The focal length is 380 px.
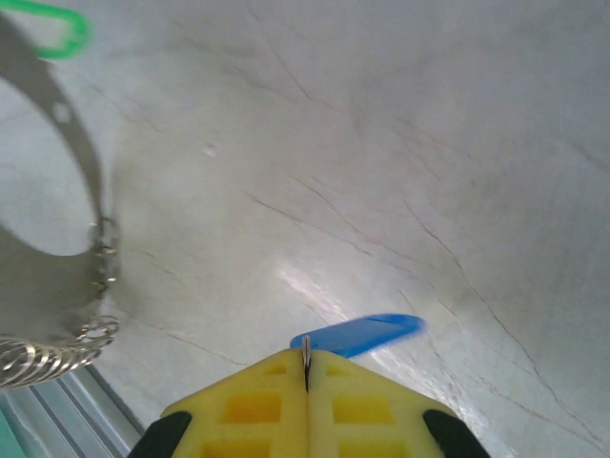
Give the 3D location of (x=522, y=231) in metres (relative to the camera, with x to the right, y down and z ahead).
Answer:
(0.074, 0.000, 0.124)

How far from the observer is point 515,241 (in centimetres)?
12.5

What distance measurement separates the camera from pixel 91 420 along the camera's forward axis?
0.796 ft

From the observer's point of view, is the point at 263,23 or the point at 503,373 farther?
the point at 263,23

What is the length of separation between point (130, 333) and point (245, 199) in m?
0.113

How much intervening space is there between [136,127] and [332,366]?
0.574 ft

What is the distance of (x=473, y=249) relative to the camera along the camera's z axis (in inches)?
5.15

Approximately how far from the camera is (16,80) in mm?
247

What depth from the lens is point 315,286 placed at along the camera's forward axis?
0.524ft

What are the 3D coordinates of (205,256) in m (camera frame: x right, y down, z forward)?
(-0.047, 0.013, 0.186)

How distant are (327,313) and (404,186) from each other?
0.061m

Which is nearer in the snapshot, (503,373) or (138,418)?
(503,373)

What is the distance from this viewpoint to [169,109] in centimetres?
19.0

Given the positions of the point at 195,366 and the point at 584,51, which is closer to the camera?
the point at 584,51

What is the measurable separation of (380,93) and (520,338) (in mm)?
100

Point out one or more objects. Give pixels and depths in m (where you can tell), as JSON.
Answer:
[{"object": "green key", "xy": [52, 29], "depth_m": 0.227}, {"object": "blue key", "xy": [357, 334]}]

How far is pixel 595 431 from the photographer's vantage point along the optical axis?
0.119 metres

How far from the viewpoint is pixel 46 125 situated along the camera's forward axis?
238 mm
